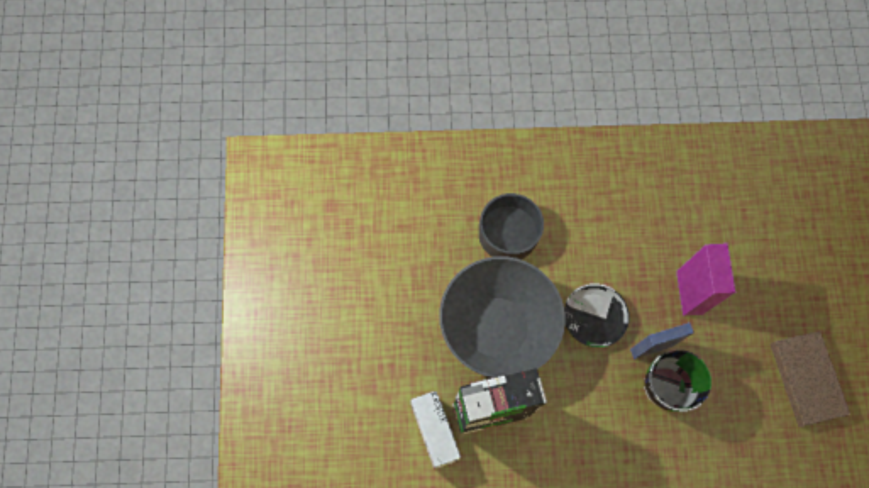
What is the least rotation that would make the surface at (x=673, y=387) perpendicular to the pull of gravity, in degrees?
1 degree
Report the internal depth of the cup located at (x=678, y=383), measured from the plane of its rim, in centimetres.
4.6 centimeters
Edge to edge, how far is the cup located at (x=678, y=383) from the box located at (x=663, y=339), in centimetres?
0.7 centimeters
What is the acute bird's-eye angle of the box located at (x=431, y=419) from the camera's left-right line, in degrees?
70 degrees
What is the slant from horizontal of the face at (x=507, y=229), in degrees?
0 degrees
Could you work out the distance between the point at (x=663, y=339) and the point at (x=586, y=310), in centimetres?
9.7 centimeters
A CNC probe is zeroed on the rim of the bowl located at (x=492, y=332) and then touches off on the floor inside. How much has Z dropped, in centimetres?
4.8 centimeters
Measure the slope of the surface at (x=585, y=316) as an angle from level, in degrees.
0 degrees
